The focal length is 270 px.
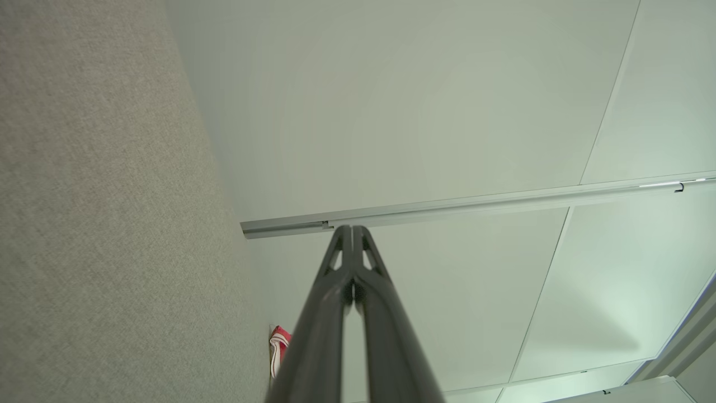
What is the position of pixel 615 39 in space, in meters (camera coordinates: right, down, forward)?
(0.614, -0.414, 0.617)

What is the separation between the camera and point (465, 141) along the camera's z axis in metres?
0.712

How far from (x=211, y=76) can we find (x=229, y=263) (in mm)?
425

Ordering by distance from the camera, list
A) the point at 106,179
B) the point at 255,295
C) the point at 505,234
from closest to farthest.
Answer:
1. the point at 106,179
2. the point at 255,295
3. the point at 505,234

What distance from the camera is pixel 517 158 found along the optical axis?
29.76 inches

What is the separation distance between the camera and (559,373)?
1.408 meters

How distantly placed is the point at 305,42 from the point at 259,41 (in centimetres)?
9.1

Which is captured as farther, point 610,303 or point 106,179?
point 610,303

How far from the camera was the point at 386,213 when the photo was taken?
80.3cm

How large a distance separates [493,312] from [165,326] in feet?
3.798

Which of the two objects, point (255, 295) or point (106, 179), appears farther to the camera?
point (255, 295)

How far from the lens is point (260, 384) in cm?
41.0

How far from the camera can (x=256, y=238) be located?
31.10 inches

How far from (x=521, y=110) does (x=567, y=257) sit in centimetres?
62.9

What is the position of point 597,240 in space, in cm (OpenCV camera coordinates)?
(86.7, 10.0, 96.4)

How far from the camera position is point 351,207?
30.37 inches

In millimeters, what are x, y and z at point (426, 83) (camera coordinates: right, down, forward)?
(157, -298, 626)

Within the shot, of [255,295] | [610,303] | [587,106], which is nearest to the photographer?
[255,295]

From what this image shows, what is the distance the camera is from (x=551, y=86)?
26.05 inches

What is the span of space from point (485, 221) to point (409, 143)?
37.8 centimetres

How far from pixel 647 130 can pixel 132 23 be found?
1.172 m

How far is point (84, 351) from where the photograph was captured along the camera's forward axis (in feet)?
0.496

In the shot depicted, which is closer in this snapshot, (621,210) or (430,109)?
(430,109)
